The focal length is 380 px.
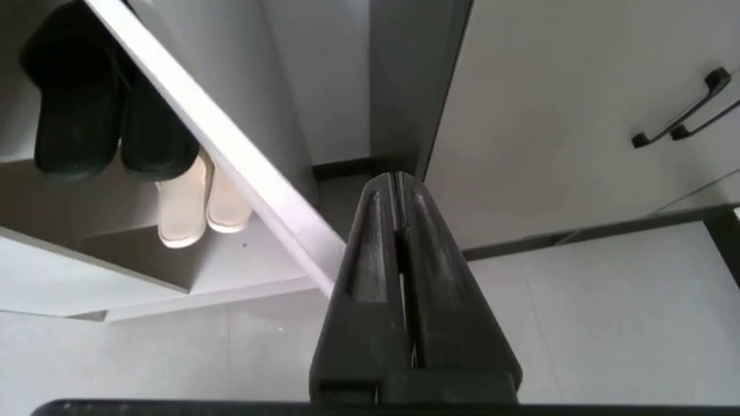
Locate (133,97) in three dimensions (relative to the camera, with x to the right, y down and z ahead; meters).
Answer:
(-0.256, -0.118, 0.409)

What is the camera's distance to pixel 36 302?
692mm

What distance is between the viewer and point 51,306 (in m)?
0.740

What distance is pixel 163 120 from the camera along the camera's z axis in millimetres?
403

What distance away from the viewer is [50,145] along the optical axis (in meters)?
0.390

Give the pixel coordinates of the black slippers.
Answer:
(75, 104)

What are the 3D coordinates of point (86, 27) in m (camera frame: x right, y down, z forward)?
(-0.288, -0.184, 0.383)

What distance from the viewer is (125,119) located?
0.408m

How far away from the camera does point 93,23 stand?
38.6 centimetres

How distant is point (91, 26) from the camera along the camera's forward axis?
385 mm

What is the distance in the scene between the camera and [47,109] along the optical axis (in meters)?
0.402
